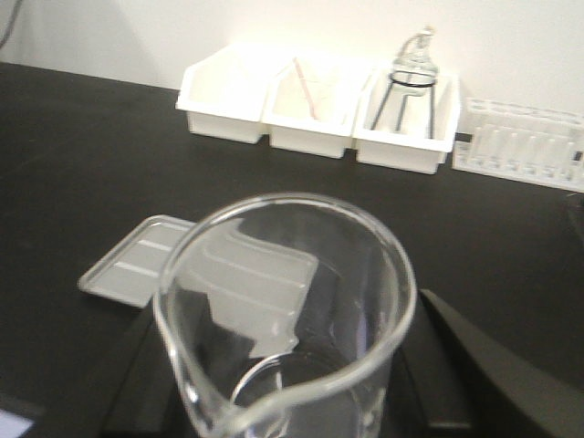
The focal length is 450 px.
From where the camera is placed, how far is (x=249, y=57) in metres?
0.96

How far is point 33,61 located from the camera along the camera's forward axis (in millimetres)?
1142

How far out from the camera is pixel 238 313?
0.386ft

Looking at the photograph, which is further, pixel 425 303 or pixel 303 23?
pixel 303 23

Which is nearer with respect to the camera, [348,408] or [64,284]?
[348,408]

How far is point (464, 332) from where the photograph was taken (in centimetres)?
9.1

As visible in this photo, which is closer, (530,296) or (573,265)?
(530,296)

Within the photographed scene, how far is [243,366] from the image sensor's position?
0.11 meters

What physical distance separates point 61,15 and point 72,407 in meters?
1.20

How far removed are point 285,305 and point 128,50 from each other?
1014mm

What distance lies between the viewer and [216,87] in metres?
0.90

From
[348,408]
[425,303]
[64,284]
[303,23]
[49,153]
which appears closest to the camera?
[348,408]

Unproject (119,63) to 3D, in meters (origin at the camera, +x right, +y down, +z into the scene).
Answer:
(-0.403, -0.332, 1.073)

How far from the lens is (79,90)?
101.3 centimetres

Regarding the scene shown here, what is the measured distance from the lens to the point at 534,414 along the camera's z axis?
65mm

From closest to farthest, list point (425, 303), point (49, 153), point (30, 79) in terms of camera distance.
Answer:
point (425, 303)
point (49, 153)
point (30, 79)

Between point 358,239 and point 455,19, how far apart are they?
833 mm

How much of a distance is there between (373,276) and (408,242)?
1.639 ft

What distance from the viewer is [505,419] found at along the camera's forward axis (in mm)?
69

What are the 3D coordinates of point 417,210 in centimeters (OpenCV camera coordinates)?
(18.5, 0.9, 66.5)

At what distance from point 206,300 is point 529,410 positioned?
0.236 ft

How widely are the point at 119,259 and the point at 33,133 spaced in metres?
0.43

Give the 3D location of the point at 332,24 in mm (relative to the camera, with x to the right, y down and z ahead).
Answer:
(81, -353, 891)
